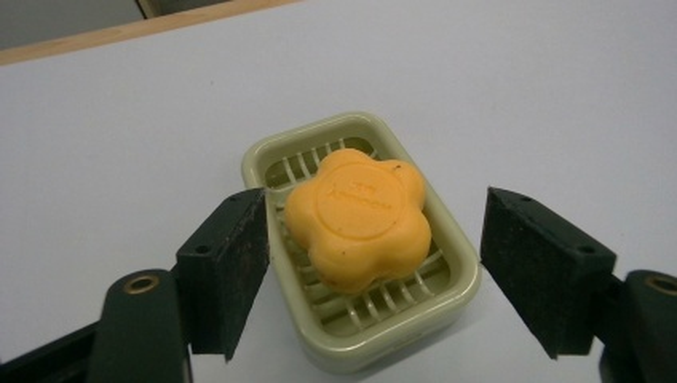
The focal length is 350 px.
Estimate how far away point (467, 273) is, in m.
0.148
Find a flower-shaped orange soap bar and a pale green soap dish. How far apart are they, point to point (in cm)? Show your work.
Flower-shaped orange soap bar: pixel (356, 219), depth ≈ 14.1 cm
Pale green soap dish: pixel (339, 345), depth ≈ 13.3 cm
Offset in the image plane ≈ 4.9 cm
Depth offset = 14.1 − 13.3 = 0.8 cm
Distance = √(offset in the image plane² + depth offset²) = √(4.9² + 0.8²) = 5.0 cm
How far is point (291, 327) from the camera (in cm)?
16.8
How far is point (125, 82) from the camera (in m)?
0.276
